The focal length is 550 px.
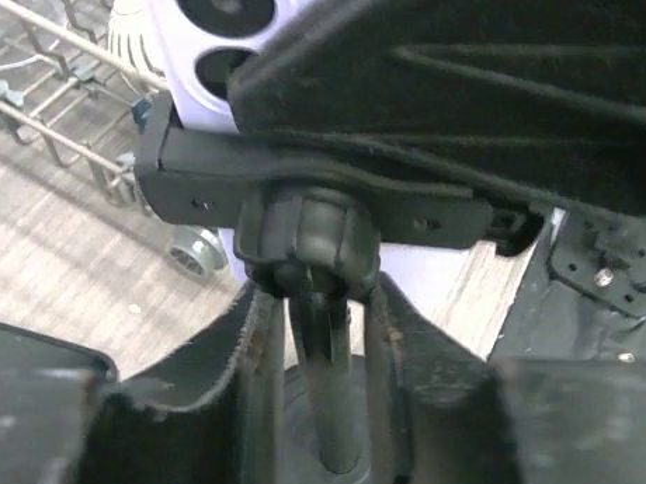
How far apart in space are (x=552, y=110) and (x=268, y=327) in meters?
0.063

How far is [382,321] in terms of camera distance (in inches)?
4.10

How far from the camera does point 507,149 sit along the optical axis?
0.321 feet

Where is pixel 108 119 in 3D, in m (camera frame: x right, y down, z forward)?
(-0.146, -0.084, 0.375)

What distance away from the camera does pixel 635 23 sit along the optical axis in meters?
0.073

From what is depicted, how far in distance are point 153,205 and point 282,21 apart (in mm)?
54

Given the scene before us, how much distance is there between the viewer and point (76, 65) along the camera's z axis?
34.4 centimetres

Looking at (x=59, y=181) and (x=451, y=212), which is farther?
(x=59, y=181)

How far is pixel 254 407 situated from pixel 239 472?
0.014 m

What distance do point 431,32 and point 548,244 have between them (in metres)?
0.326

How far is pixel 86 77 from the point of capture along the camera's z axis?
33.2 cm

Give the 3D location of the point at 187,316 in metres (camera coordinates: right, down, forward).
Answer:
(-0.077, 0.042, 0.318)

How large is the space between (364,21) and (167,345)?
0.865ft

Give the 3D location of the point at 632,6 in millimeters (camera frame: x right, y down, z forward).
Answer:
(42, -32, 71)

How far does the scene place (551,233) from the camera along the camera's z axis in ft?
1.235

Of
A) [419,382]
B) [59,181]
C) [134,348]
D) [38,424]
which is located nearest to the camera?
[38,424]

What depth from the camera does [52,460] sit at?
1.27 inches

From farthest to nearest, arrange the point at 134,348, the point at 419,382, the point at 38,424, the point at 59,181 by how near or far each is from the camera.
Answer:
1. the point at 59,181
2. the point at 134,348
3. the point at 419,382
4. the point at 38,424

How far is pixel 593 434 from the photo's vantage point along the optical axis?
32mm

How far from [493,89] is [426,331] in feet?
0.141

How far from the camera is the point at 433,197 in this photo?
111mm

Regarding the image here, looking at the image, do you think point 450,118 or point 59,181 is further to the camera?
point 59,181

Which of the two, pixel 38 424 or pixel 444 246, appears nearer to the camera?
pixel 38 424
